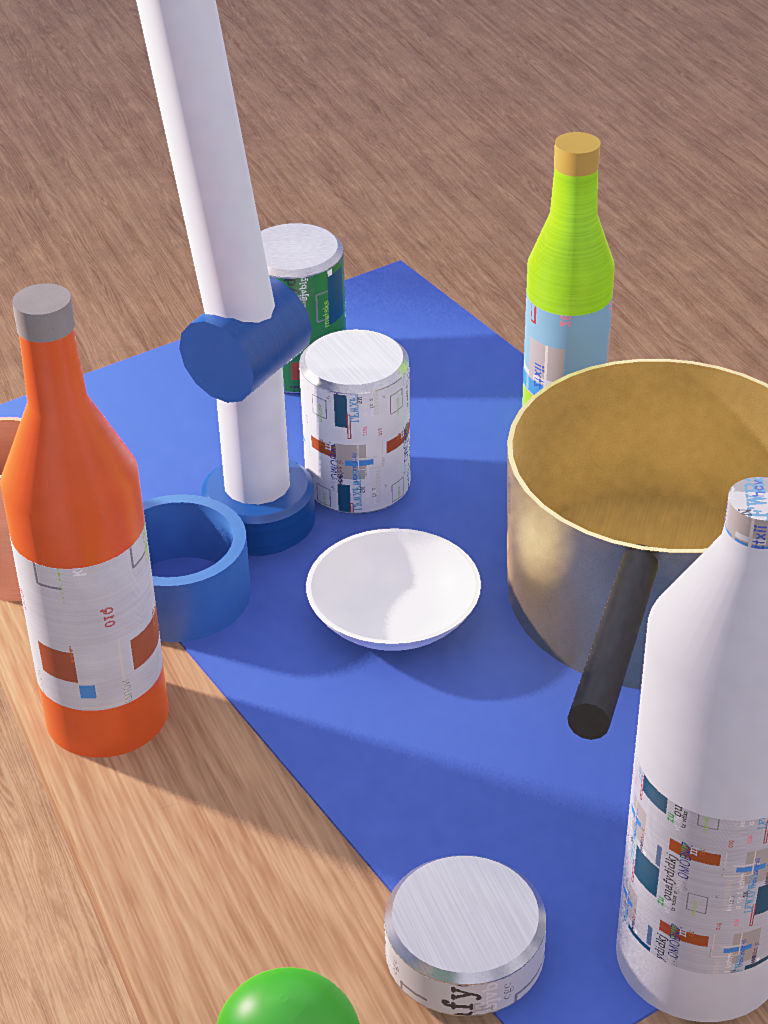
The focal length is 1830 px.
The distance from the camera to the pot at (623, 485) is 4.2 ft.
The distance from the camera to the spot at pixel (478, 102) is 11.7 ft.
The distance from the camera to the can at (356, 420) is 4.0 ft.
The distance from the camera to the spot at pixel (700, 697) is 2.7 ft.
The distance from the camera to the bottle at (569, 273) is 4.1 ft.
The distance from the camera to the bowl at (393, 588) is 4.0 ft.
